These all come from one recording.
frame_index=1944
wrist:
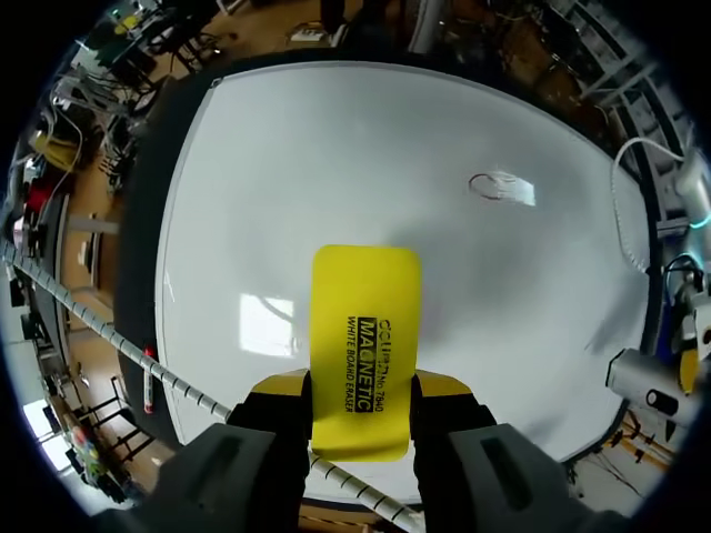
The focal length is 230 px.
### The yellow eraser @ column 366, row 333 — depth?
9.0cm

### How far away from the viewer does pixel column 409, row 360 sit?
8.9cm

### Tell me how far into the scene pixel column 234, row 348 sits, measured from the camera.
20.9cm

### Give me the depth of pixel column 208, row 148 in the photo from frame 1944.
21.2cm

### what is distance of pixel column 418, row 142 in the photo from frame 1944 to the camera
20.9cm

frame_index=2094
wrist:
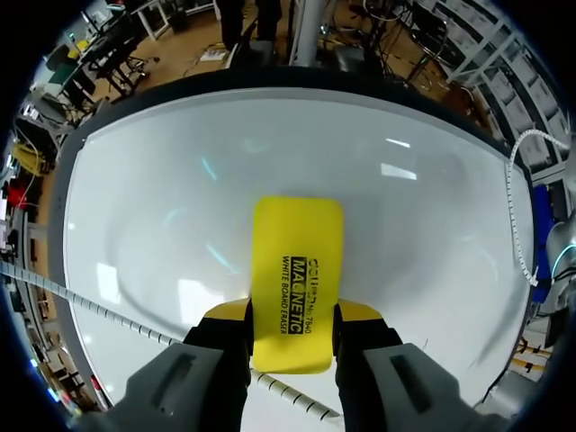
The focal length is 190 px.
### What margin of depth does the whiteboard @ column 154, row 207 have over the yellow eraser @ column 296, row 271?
3.7cm

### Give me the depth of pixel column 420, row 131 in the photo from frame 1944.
20.9cm

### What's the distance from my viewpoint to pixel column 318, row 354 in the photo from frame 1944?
8.9cm

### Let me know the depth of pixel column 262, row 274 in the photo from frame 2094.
8.9cm

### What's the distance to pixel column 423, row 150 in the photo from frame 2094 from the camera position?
14.3cm

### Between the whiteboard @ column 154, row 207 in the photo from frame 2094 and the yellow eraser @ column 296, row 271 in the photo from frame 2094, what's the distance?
12.6cm

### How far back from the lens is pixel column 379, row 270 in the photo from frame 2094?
12.7cm

